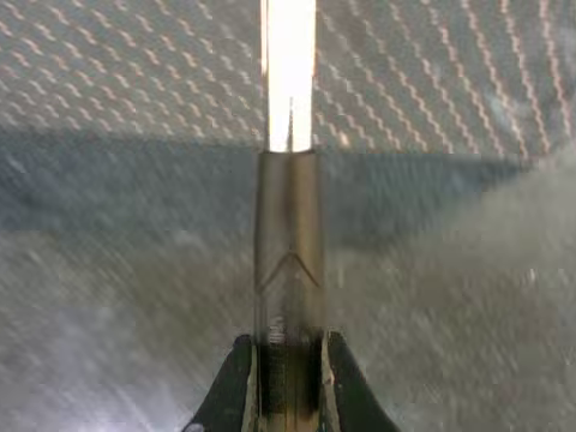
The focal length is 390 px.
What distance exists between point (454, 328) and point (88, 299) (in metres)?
0.287

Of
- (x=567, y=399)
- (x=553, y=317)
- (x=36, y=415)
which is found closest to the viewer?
(x=36, y=415)

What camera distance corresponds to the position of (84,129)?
34.5 centimetres

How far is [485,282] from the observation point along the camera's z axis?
0.332 m

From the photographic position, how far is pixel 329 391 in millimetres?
75

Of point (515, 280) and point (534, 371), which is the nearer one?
point (534, 371)

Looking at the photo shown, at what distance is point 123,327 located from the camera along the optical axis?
0.951 ft

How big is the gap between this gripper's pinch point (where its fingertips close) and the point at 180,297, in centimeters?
22.3

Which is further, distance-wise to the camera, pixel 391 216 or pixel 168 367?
pixel 391 216

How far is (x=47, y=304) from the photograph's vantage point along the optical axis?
28.9cm

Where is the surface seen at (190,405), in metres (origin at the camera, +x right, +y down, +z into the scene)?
(-0.069, 0.134, 0.275)

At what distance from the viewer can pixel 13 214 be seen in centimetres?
31.2

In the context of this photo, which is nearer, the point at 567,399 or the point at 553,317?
the point at 567,399

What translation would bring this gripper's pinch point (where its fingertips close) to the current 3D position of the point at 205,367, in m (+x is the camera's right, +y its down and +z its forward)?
(-0.060, 0.080, 0.187)

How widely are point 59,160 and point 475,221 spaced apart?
0.368m

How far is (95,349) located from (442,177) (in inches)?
12.68

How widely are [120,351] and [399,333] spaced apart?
211 millimetres

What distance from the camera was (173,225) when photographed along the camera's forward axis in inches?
12.79

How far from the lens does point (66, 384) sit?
27.1 centimetres

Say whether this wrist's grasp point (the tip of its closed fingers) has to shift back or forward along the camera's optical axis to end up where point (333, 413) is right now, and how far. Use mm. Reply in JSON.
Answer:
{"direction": "back", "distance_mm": 27}

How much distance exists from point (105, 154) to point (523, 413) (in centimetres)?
39.8

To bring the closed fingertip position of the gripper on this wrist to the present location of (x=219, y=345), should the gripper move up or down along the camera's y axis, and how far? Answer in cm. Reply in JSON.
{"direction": "down", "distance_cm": 6.5}

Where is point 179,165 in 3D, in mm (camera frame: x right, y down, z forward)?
(-95, -45, 346)

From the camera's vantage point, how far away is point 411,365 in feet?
0.982

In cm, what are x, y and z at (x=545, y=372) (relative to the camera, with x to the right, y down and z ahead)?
(20.4, 12.4, 30.8)

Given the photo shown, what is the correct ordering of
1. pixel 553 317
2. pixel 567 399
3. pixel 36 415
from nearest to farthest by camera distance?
1. pixel 36 415
2. pixel 567 399
3. pixel 553 317

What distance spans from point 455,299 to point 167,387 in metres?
0.236
